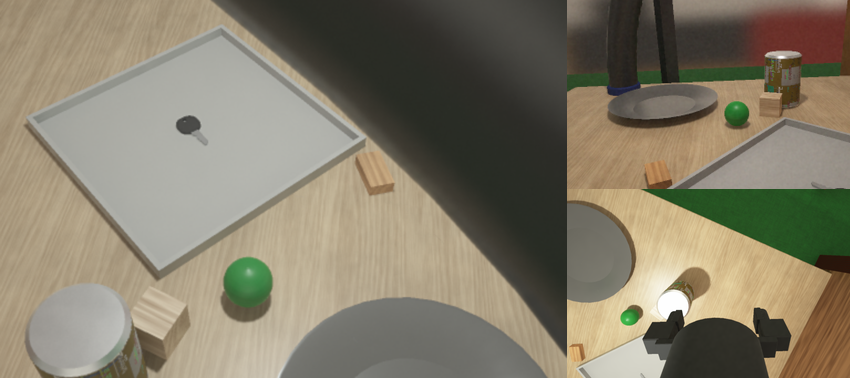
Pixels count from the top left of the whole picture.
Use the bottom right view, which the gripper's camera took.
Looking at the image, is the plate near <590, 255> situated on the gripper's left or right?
left
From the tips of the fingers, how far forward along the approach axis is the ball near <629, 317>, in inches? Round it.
7 inches
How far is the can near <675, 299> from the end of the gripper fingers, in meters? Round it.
0.19 meters
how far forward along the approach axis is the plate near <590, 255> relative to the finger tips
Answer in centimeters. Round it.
25 centimeters
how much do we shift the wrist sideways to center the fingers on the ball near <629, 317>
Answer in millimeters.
left by 240 millimeters
